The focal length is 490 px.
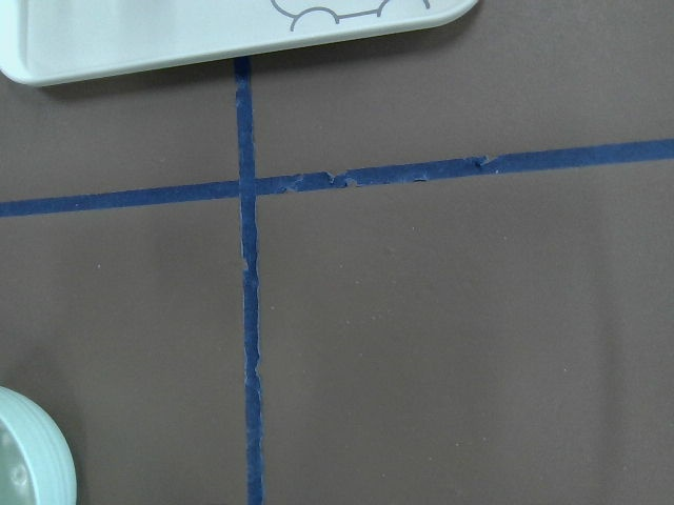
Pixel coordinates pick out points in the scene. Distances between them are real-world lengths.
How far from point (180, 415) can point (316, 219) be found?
0.139 m

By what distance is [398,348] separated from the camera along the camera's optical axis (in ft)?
0.852

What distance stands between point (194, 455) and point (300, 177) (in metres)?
0.171

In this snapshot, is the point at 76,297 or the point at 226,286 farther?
the point at 76,297

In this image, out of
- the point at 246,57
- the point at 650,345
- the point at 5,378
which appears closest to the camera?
the point at 650,345

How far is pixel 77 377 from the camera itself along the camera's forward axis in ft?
0.984

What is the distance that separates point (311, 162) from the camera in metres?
0.276

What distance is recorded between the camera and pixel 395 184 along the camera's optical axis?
265 mm

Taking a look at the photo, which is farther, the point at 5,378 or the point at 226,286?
the point at 5,378

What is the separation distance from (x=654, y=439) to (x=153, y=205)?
296 millimetres

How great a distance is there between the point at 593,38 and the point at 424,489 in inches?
9.77

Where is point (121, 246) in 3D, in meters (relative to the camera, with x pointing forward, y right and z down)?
(0.299, -0.133, -0.003)

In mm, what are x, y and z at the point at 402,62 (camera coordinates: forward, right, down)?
(268, 35, -104)

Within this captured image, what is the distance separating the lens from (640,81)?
0.242 metres

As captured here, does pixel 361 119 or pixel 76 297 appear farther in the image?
pixel 76 297

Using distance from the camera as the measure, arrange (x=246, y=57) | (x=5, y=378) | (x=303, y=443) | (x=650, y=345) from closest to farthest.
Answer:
(x=650, y=345) → (x=303, y=443) → (x=246, y=57) → (x=5, y=378)

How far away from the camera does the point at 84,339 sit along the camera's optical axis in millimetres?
300

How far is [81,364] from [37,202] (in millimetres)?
109

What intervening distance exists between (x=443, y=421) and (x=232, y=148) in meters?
0.192

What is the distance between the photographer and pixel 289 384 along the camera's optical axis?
0.271m

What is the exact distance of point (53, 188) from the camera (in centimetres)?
31.2

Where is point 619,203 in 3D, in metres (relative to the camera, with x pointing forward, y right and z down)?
(0.241, 0.139, -0.024)

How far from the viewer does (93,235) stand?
0.996 feet
